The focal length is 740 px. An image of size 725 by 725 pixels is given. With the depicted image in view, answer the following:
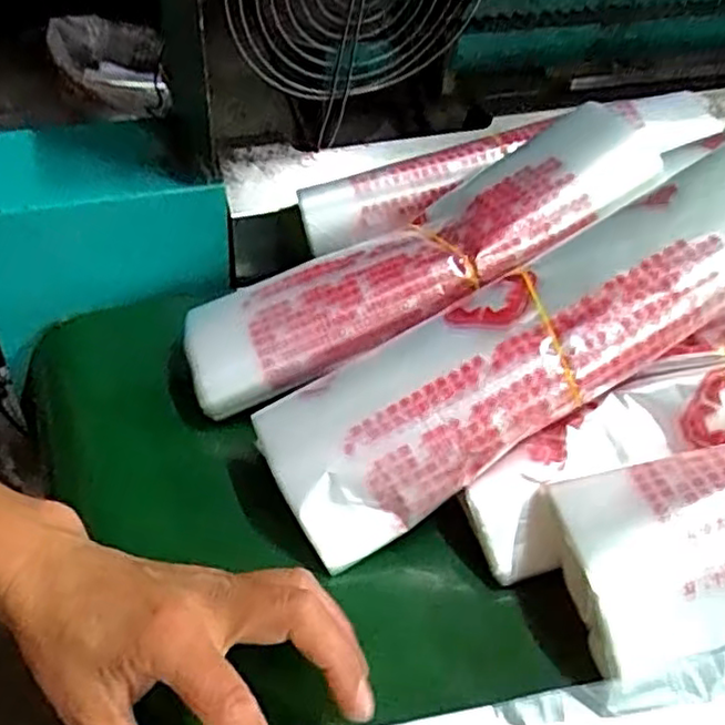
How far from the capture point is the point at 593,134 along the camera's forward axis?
471 mm

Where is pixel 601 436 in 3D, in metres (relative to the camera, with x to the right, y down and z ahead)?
(0.123, 0.038, 0.381)

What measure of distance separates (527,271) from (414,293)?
2.58 inches

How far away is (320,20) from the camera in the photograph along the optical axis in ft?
1.501

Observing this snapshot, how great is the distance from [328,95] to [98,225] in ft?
0.585

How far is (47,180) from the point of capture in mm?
492

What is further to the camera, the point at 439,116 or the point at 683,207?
the point at 439,116

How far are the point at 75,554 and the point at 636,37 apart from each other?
591 mm

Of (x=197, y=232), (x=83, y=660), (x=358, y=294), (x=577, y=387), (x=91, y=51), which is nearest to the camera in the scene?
(x=83, y=660)

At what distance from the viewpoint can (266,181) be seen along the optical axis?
535mm

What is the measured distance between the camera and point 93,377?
1.762 feet

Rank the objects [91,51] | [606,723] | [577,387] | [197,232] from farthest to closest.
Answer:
1. [91,51]
2. [197,232]
3. [577,387]
4. [606,723]

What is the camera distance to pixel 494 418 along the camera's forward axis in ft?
1.191

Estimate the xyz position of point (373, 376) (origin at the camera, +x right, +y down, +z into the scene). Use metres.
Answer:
(0.006, 0.007, 0.389)

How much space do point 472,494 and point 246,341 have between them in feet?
0.529

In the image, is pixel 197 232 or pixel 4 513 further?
pixel 197 232

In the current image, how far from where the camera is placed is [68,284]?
51.1 centimetres

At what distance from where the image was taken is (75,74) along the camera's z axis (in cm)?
171.0

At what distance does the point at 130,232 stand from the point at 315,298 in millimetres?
155

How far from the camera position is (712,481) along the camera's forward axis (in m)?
0.335

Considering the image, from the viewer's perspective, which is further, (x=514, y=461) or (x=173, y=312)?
(x=173, y=312)

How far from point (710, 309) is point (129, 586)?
0.299m

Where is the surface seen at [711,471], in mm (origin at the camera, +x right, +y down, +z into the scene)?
(159, 50, 338)
